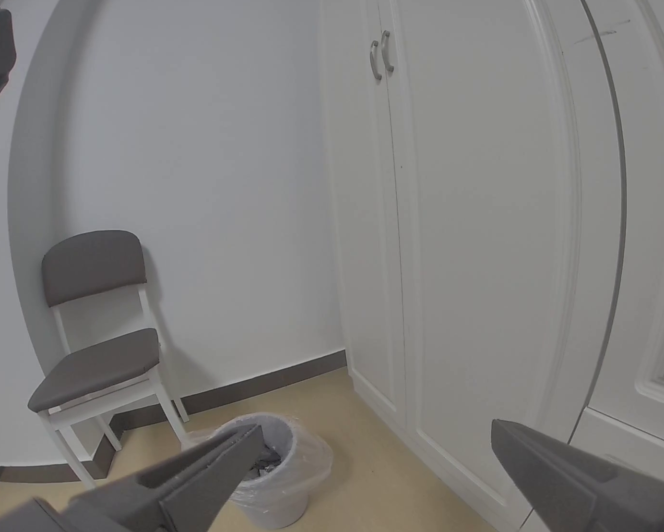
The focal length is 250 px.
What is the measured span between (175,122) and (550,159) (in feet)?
3.71

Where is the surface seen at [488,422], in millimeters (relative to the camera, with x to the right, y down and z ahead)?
(274, 276, 330)

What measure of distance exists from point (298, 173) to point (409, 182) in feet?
2.22

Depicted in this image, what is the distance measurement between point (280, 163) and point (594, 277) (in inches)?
41.21

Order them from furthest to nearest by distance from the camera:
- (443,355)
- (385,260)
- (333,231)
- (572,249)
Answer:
(333,231) → (385,260) → (443,355) → (572,249)

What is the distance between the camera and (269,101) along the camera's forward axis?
948 millimetres

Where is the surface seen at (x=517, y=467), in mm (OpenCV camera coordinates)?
(61, 67, 51)

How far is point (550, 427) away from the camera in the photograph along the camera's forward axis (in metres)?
0.22

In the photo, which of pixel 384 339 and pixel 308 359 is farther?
pixel 308 359

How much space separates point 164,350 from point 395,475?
960mm

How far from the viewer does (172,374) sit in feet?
2.94

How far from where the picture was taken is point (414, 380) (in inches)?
20.87

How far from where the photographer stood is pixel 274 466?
49.0 centimetres

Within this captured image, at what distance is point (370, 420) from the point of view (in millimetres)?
783

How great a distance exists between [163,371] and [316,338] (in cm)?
67.3

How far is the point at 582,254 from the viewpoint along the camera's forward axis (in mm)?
192

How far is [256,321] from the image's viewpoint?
40.15 inches

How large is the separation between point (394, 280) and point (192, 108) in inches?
39.01

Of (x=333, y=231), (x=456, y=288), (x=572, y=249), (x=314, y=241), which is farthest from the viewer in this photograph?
(x=314, y=241)

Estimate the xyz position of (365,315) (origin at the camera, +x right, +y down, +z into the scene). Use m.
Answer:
(0.099, 0.146, 0.725)

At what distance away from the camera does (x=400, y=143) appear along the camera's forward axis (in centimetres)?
46.8

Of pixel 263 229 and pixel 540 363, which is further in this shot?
pixel 263 229

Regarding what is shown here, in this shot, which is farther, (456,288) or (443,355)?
(443,355)
